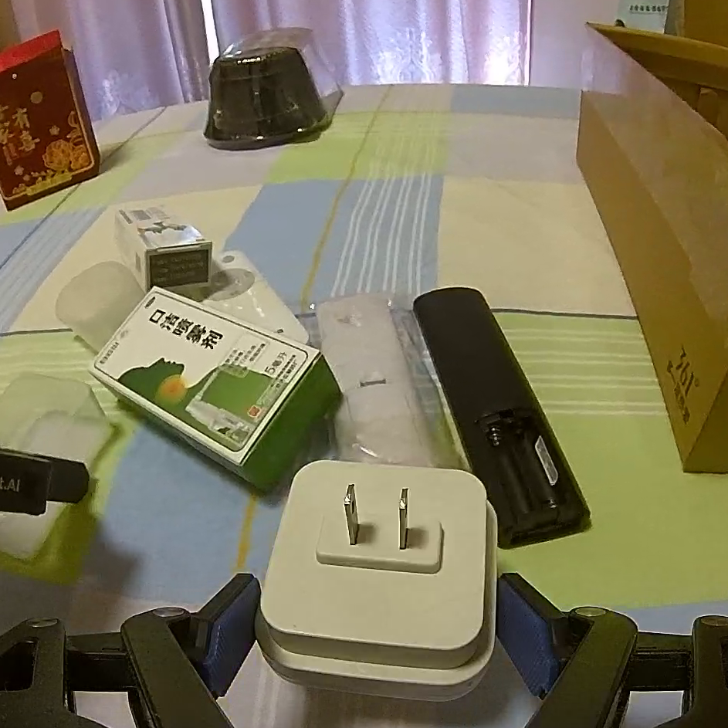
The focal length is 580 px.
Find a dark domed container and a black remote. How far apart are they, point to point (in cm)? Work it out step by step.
Dark domed container: pixel (265, 97), depth ≈ 45.6 cm
Black remote: pixel (496, 415), depth ≈ 23.9 cm
Gap in the image plane ≈ 34.6 cm
Depth gap = 45.6 - 23.9 = 21.7 cm
Straight-line distance = √(gap in the image plane² + depth gap²) = √(34.6² + 21.7²) = 40.8 cm
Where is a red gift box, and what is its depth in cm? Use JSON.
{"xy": [32, 118], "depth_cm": 41.0}
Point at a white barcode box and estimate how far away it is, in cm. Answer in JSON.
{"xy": [164, 244], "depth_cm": 28.1}
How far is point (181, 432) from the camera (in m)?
0.22
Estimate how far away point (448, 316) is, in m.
0.29
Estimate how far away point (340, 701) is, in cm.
17.8
